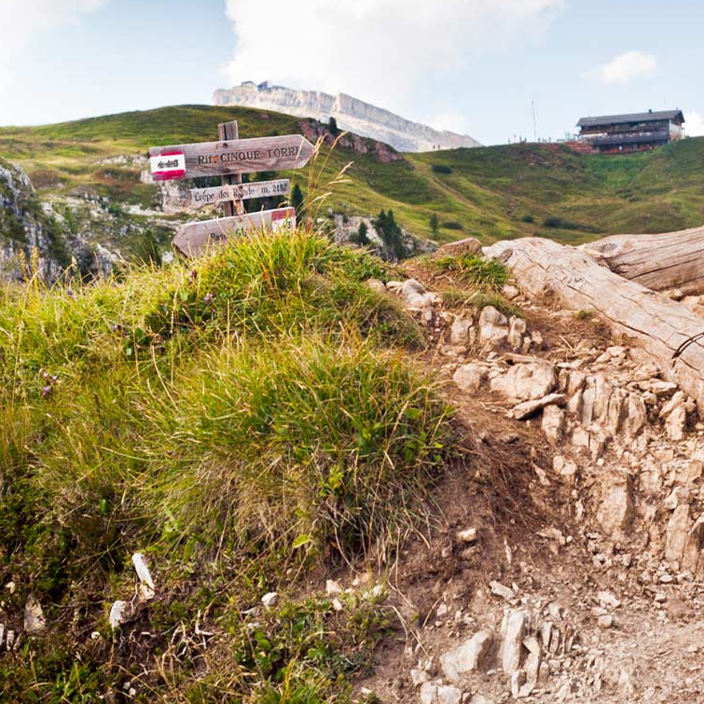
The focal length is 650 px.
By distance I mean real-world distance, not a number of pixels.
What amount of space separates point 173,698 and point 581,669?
2339 mm

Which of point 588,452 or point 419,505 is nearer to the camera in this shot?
point 419,505

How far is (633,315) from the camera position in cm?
734

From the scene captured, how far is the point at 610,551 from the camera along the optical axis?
4.68 metres

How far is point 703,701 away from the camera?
3.46 m

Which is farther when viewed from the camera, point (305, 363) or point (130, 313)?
point (130, 313)

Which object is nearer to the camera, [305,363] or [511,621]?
[511,621]

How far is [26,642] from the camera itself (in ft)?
13.8

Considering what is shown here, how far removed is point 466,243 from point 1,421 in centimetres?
687

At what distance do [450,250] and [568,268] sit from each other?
179 cm

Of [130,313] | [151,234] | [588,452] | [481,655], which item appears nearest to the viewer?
[481,655]

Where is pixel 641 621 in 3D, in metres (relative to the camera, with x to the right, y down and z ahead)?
(1.86, 1.74, 4.18)

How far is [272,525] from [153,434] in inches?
55.4

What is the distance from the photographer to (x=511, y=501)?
4739 millimetres

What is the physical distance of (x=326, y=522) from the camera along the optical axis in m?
4.36

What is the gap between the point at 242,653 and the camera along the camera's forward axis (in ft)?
12.4

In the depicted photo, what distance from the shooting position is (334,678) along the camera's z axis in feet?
12.1

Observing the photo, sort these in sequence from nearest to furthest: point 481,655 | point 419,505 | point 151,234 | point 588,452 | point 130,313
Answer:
1. point 481,655
2. point 419,505
3. point 588,452
4. point 130,313
5. point 151,234

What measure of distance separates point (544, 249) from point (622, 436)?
16.0 ft

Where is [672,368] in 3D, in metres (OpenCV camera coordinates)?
(3.11, 0.16, 6.25)

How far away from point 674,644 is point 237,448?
9.96 feet

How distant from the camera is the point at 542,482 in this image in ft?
16.5

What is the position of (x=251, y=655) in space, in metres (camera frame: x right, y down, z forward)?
(-0.59, 1.77, 3.82)
